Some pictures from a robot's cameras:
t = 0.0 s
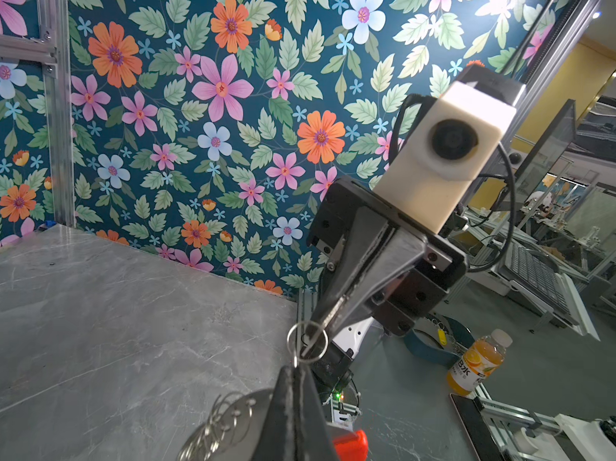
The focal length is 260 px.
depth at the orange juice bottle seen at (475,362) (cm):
68.2
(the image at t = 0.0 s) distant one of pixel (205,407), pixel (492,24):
pixel (492,24)
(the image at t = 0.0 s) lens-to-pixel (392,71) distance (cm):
59.0
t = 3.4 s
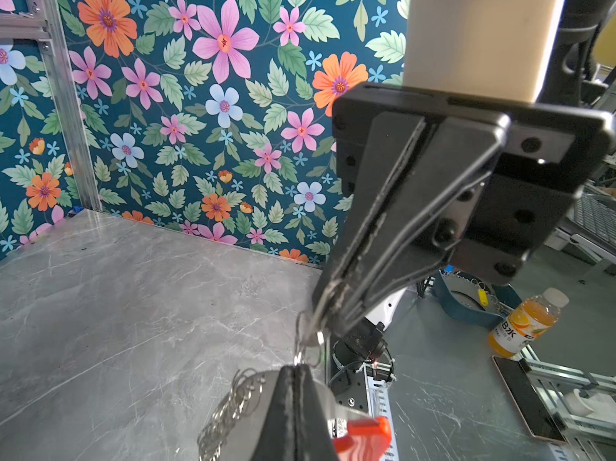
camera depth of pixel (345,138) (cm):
13.6
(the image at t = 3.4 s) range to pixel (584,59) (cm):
13.6
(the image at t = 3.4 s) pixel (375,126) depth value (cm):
10.9
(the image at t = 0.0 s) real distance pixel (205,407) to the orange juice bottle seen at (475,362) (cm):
65.8
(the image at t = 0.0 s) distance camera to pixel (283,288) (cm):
85.6
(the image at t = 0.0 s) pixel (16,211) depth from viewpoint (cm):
58.8
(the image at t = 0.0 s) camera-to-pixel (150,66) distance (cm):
58.4
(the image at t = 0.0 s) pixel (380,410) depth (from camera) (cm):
59.0
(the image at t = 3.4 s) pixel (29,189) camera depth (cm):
57.1
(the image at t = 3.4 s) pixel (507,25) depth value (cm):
8.6
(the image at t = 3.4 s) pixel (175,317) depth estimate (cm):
53.1
